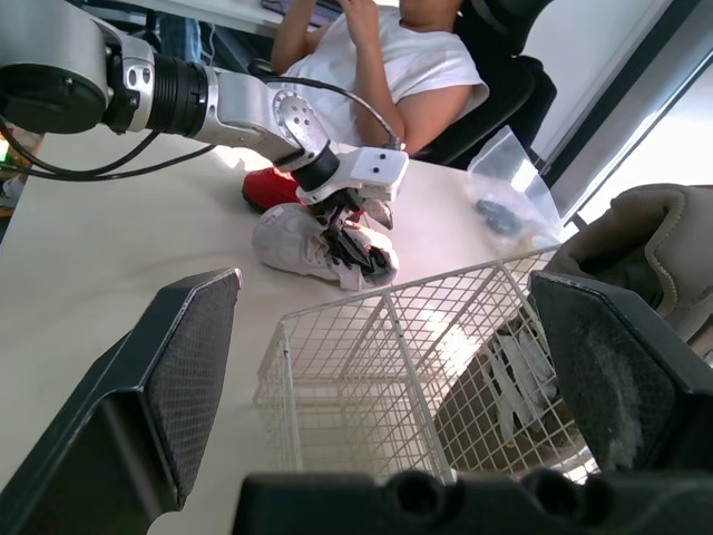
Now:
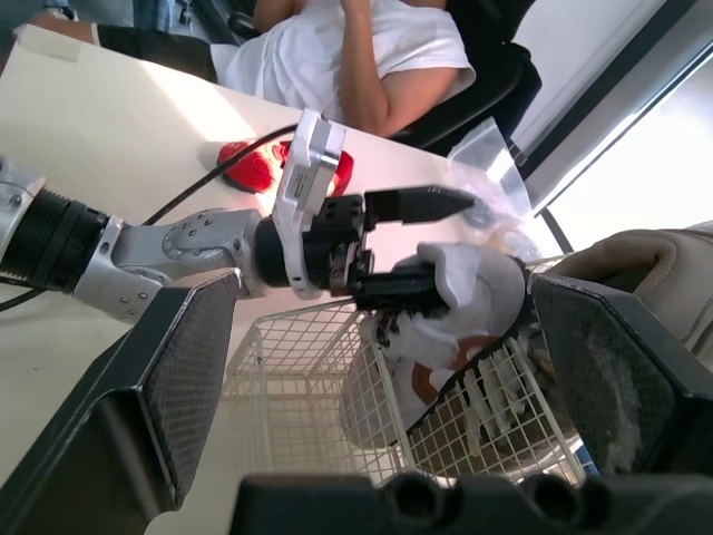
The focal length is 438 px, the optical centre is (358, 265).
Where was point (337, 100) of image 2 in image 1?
[354, 129]
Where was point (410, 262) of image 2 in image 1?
moved
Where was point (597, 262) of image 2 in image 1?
[609, 226]
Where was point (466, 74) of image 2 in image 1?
[479, 90]
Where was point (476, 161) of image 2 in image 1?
[496, 170]
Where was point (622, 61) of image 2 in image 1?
[636, 61]
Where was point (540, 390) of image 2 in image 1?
hidden
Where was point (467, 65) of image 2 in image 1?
[479, 81]
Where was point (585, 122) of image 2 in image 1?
[605, 124]
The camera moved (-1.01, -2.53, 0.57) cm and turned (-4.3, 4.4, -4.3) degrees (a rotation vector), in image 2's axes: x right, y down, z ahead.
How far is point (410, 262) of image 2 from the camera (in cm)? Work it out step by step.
Match in image 1: it moved, so can't triangulate
Depth by eye ~ 25.1 cm
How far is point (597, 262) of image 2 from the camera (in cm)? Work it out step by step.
Match in image 1: (609, 226)
Lens distortion: small
Without the rotation = (609, 226) rotated by (4.3, -4.4, 4.3) degrees = (571, 212)
Disparity in y = 212 - 262 = -50 px
Pixels from centre = 212 - 265 = -53 px
Depth = (focal length * move down - pixels from centre * move ahead) / disparity = (438 * (-2.53) - (-53) * 0.57) / (-50) = (-1108.14 - (-30.21)) / (-50) = -1077.93 / (-50) = 21.6 cm
